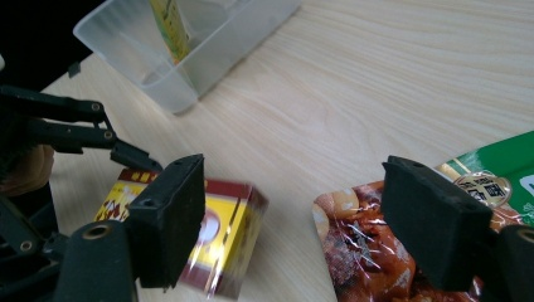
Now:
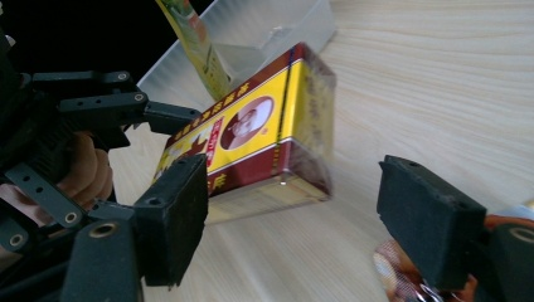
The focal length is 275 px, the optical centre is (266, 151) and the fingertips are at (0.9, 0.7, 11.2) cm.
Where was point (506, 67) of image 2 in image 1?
[438, 59]
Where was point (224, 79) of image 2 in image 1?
[183, 33]
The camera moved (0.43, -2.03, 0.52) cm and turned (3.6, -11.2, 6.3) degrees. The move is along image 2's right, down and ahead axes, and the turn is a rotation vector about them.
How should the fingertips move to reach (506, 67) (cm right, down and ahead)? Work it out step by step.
Match in image 1: (438, 59)
Lens distortion: small
With the camera's turn undone = (438, 59) rotated by (-3.6, 11.2, -6.3) degrees = (506, 41)
Disparity in y = 41 - 67 = -26 px
Pixels from centre = 41 - 151 = -110 px
Depth = (focal length · move down - pixels from centre · move ahead) / disparity = (275 · (-2.03) - (-110) · 0.52) / (-26) = (-558.25 - (-57.2)) / (-26) = -501.05 / (-26) = 19.3 cm
Right of the camera ≈ 17.0 cm
Down from the camera ≈ -5.9 cm
Offset = (right, down, depth) - fingertips = (17.0, -5.9, 19.3) - (0.9, 0.7, 11.2) = (16.1, -6.6, 8.1) cm
Between the fingers? no
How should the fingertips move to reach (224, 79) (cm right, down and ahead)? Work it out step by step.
Match in image 1: (183, 33)
Lens distortion: small, but there's too little parallax to triangulate reliably
Estimated depth ≈ 30.8 cm
Right of the camera = (x - centre x) · depth / focal length = (224 - 266) · 30.8 / 275 = -4.7 cm
Down from the camera = (y - centre y) · depth / focal length = (79 - 151) · 30.8 / 275 = -8.1 cm
Offset = (right, down, depth) - fingertips = (-4.7, -8.1, 30.8) - (0.9, 0.7, 11.2) = (-5.6, -8.8, 19.6) cm
Between the fingers? no
